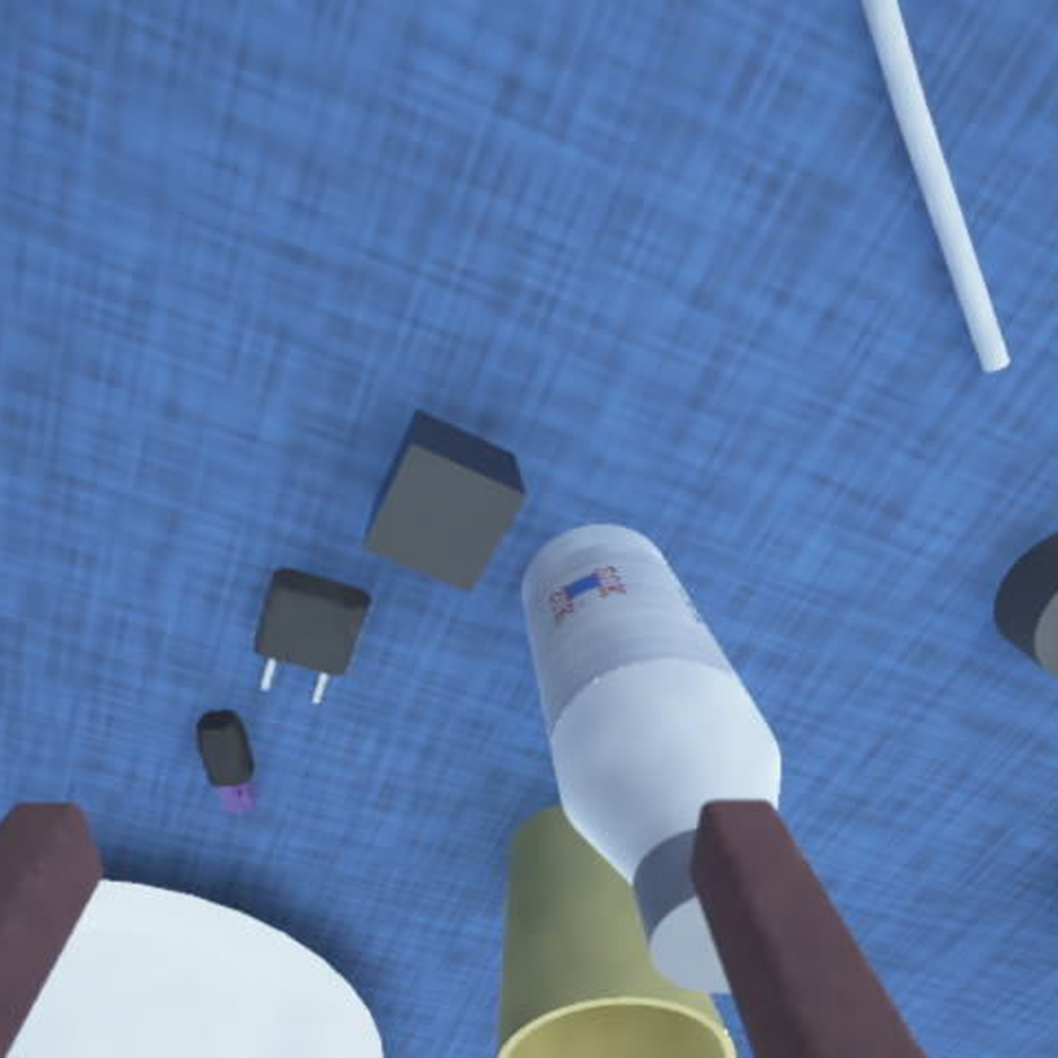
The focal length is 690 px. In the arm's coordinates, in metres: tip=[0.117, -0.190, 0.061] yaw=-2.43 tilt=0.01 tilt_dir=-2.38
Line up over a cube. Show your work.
Cube: at (444, 503)
Going straight down, the gripper lands at: (418, 525)
Offset right in the image ≈ 0.007 m
Offset up in the image ≈ 0.007 m
Image right, in the arm's axes = (cos(yaw), sin(yaw)) = (cos(-2.43), sin(-2.43)) = (-0.757, -0.653)
Image up, in the arm's axes = (-sin(yaw), cos(yaw)) = (0.653, -0.757)
Move = offset right × image right + offset up × image up = 0.007 × (-0.757, -0.653) + 0.007 × (0.653, -0.757) = (-0.001, -0.010) m
Target = tip + move = (0.117, -0.190) + (-0.001, -0.010) = (0.116, -0.200) m
Distance to move = √((-0.001)² + (-0.010)²) = 0.010 m
Already lined up (within 0.02 m)? 0.010 < 0.02, so yes
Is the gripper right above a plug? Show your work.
Plug: at (309, 627)
Going straight down, the gripper lands at: (418, 525)
Offset right in the image ≈ -0.038 m
Offset up in the image ≈ -0.046 m
Image right, in the arm's axes = (cos(yaw), sin(yaw)) = (cos(-2.43), sin(-2.43)) = (-0.757, -0.653)
Image up, in the arm's axes = (-sin(yaw), cos(yaw)) = (0.653, -0.757)
Move = offset right × image right + offset up × image up = -0.038 × (-0.757, -0.653) + (-0.046) × (0.653, -0.757) = (-0.001, 0.060) m
Target = tip + move = (0.117, -0.190) + (-0.001, 0.060) = (0.116, -0.130) m
Distance to move = √((-0.001)² + 0.060²) = 0.060 m
Lined up (within 0.02 m)? 0.060 ≥ 0.02, so no
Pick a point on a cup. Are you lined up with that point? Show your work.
Cup: at (587, 959)
Going straight down, the gripper lands at: (418, 525)
Offset right in the image ≈ 0.050 m
Offset up in the image ≈ -0.135 m
Image right, in the arm's axes = (cos(yaw), sin(yaw)) = (cos(-2.43), sin(-2.43)) = (-0.757, -0.653)
Image up, in the arm's axes = (-sin(yaw), cos(yaw)) = (0.653, -0.757)
Move = offset right × image right + offset up × image up = 0.050 × (-0.757, -0.653) + (-0.135) × (0.653, -0.757) = (-0.126, 0.070) m
Target = tip + move = (0.117, -0.190) + (-0.126, 0.070) = (-0.009, -0.120) m
Distance to move = √((-0.126)² + 0.070²) = 0.144 m
Lined up (within 0.02 m)? 0.144 ≥ 0.02, so no
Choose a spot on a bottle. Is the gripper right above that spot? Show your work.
Bottle: at (642, 726)
Going straight down, the gripper lands at: (418, 525)
Offset right in the image ≈ 0.049 m
Offset up in the image ≈ -0.021 m
Image right, in the arm's axes = (cos(yaw), sin(yaw)) = (cos(-2.43), sin(-2.43)) = (-0.757, -0.653)
Image up, in the arm's axes = (-sin(yaw), cos(yaw)) = (0.653, -0.757)
Move = offset right × image right + offset up × image up = 0.049 × (-0.757, -0.653) + (-0.021) × (0.653, -0.757) = (-0.051, -0.016) m
Target = tip + move = (0.117, -0.190) + (-0.051, -0.016) = (0.066, -0.206) m
Distance to move = √((-0.051)² + (-0.016)²) = 0.053 m
Lined up (within 0.02 m)? 0.053 ≥ 0.02, so no
